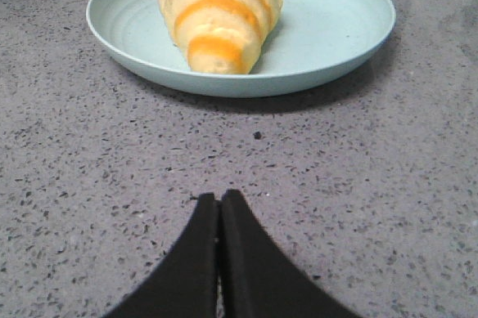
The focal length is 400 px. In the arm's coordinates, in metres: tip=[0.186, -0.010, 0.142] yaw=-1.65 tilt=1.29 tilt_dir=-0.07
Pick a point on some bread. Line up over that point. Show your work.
Bread: at (220, 2)
Where the gripper would land: (228, 290)
Gap right in the image ≈ 0.002 m
Gap up in the image ≈ 0.150 m
Image right, in the arm's axes = (cos(yaw), sin(yaw)) = (cos(-1.65), sin(-1.65)) = (-0.079, -0.997)
Image up, in the arm's axes = (-sin(yaw), cos(yaw)) = (0.997, -0.079)
Move = gap right × image right + gap up × image up = 0.002 × (-0.079, -0.997) + 0.150 × (0.997, -0.079) = (0.149, -0.014) m
Target = tip + move = (0.186, -0.010) + (0.149, -0.014) = (0.335, -0.024) m
Distance to move = √(0.149² + (-0.014)²) = 0.150 m
Lined up to begin with (within 0.02 m)? 0.150 ≥ 0.02, so no
